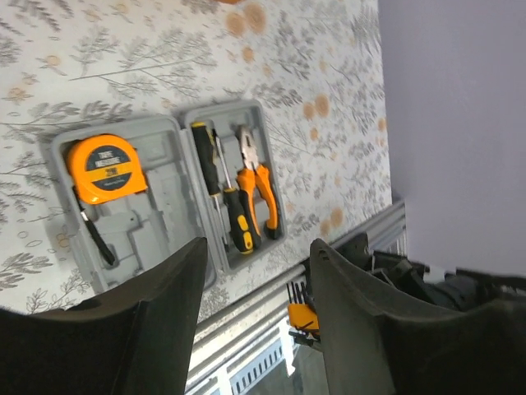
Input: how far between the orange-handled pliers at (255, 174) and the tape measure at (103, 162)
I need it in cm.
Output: 19.0 centimeters.
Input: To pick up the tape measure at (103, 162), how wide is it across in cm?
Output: 5.8 centimeters.
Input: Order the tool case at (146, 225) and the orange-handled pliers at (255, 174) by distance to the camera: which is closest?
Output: The tool case.
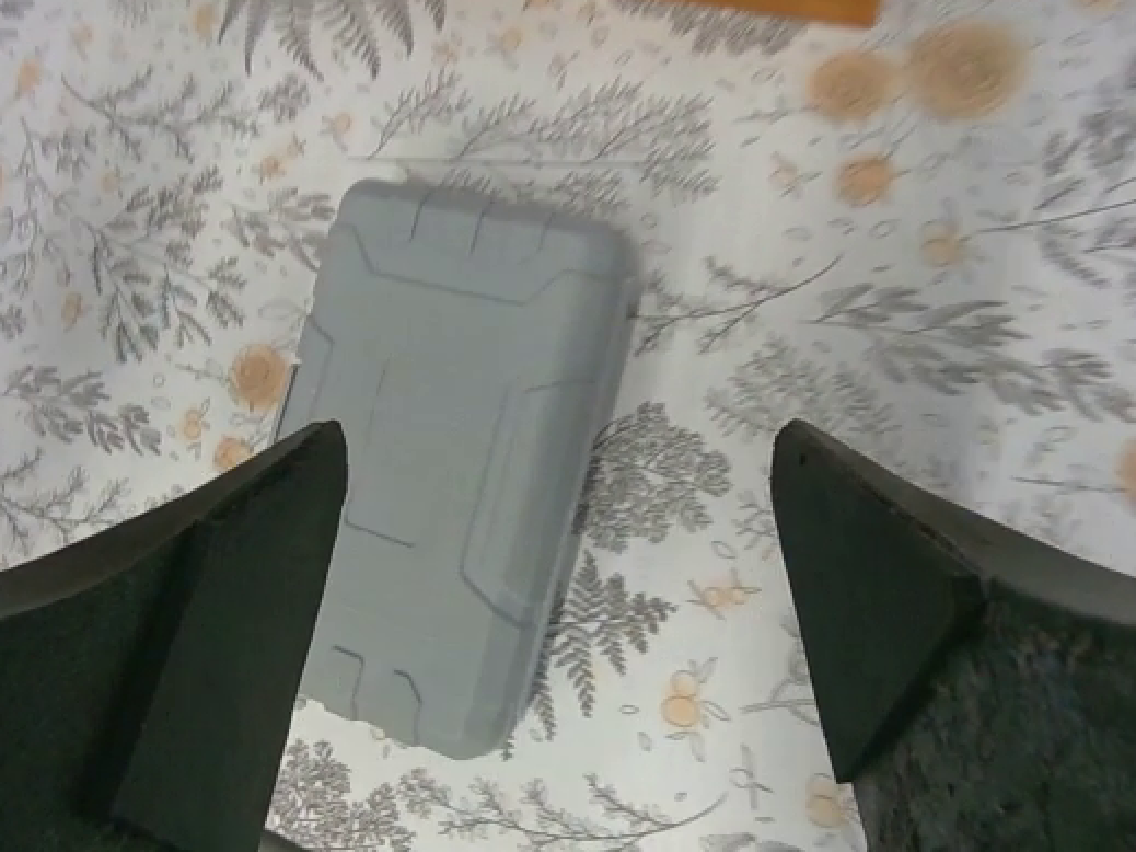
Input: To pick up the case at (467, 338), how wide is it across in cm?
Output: 11.6 centimeters.
